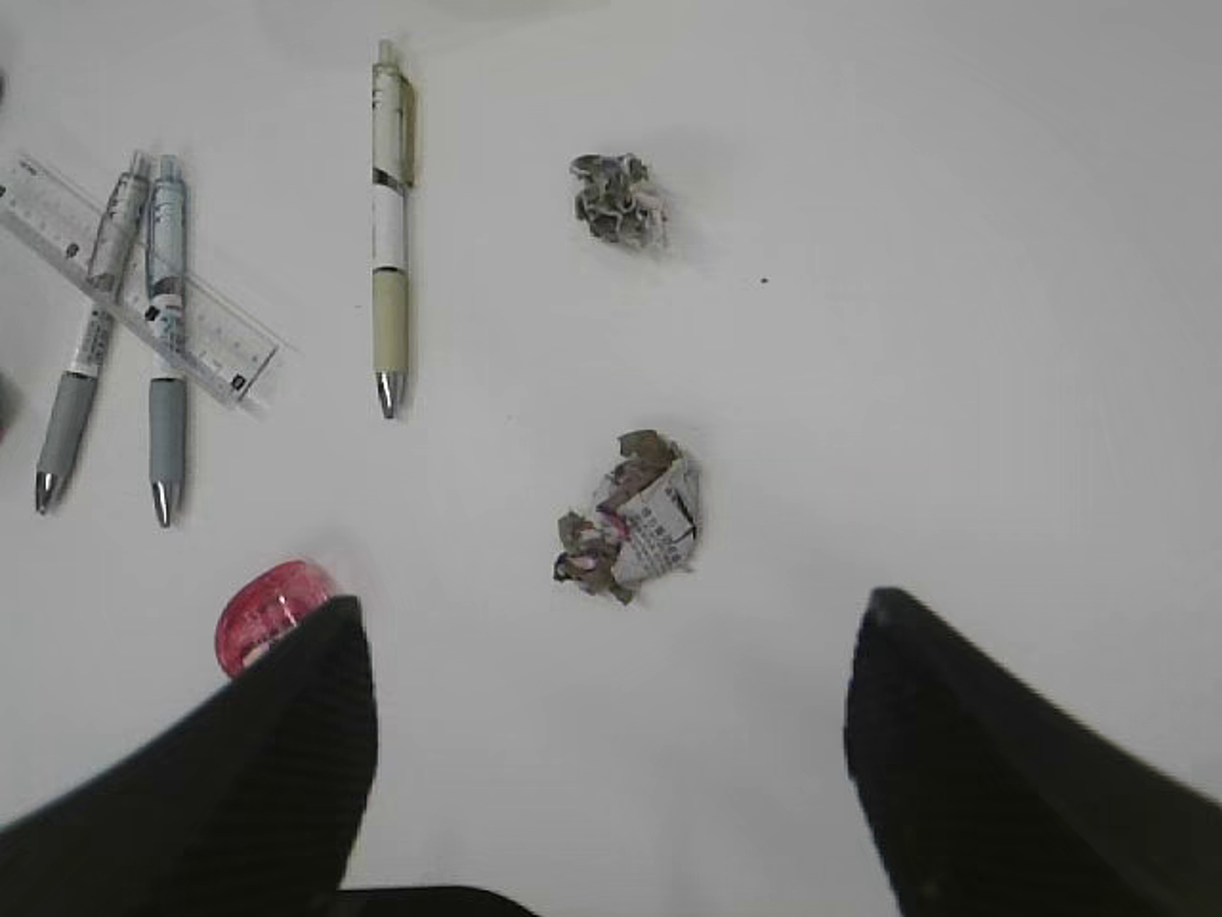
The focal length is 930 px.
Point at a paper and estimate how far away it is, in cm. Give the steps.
Pixel: (638, 533)
Opposite edges: (585, 591), (686, 457)
Apparent size = sqrt((686 - 585)**2 + (591 - 457)**2) = 168 px
Actual size ~ 5.3 cm
Distance from the camera = focal length * actual size / apparent size = 930 * 5.3 / 168 = 29.3 cm
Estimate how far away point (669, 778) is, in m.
0.295
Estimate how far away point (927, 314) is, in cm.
30.2
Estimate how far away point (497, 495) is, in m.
0.326
